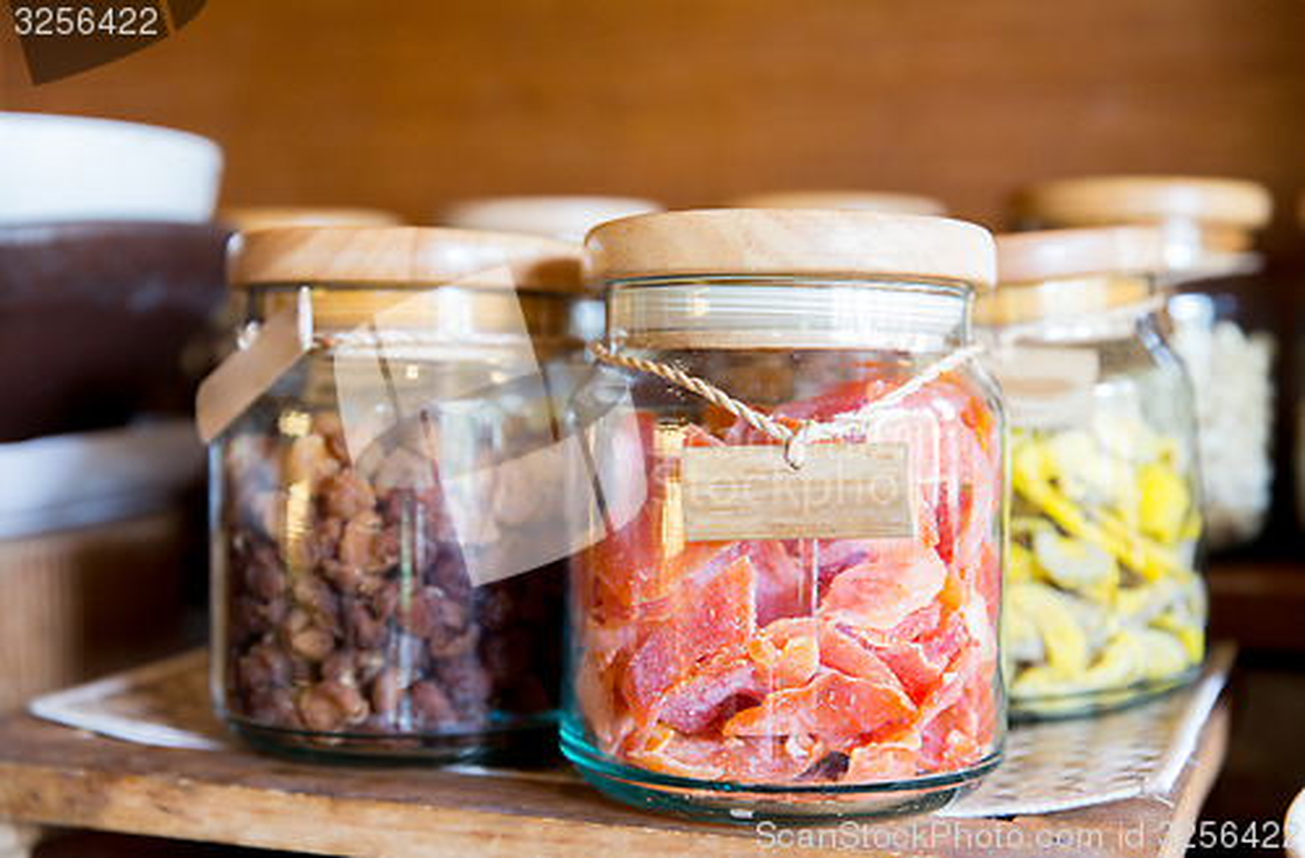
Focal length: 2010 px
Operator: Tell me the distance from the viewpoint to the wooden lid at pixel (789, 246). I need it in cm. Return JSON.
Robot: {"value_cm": 48.7}
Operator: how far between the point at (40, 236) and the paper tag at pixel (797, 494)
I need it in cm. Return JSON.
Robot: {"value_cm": 28.1}
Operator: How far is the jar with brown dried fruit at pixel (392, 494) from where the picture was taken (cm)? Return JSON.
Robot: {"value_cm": 54.1}
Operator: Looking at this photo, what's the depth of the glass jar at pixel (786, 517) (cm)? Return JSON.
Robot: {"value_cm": 48.2}
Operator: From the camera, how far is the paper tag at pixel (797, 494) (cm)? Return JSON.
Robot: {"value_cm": 48.2}
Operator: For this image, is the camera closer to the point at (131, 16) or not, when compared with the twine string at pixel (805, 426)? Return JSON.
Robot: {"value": false}
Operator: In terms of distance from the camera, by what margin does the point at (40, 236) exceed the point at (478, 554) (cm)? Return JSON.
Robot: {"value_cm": 8.6}
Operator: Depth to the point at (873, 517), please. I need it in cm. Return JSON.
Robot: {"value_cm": 48.2}
